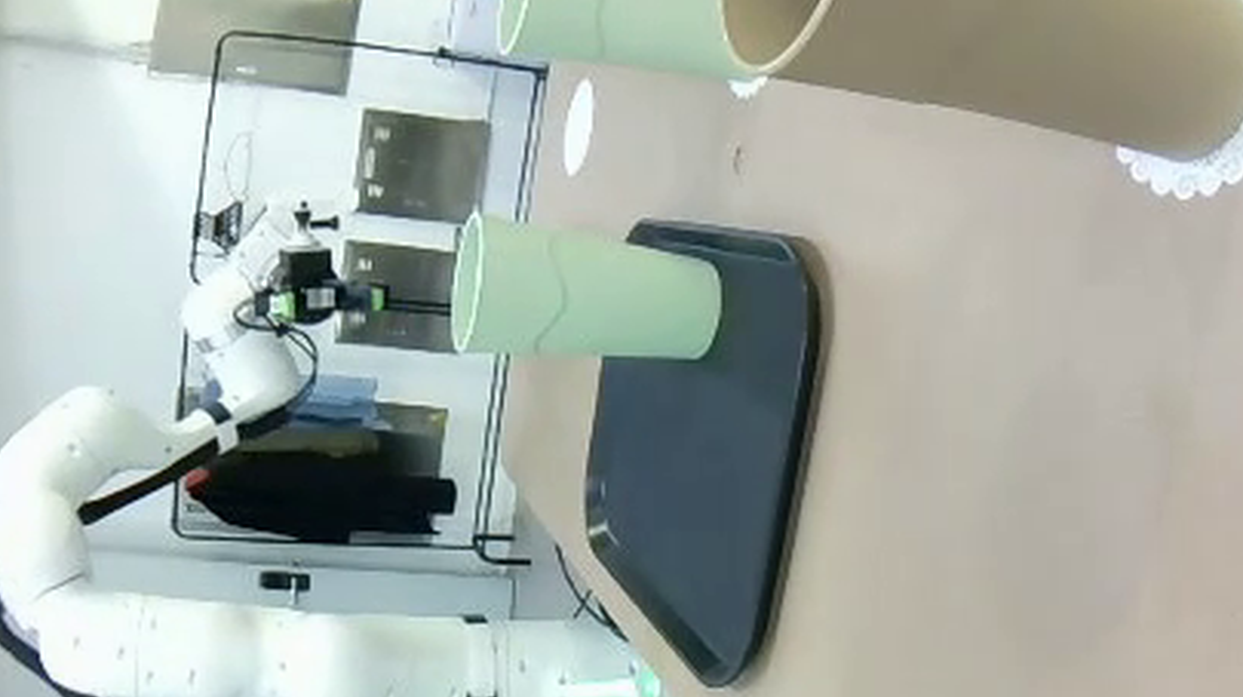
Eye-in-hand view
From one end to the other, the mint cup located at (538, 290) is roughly 16.6 centimetres.
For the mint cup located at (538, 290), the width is 7.2 centimetres.
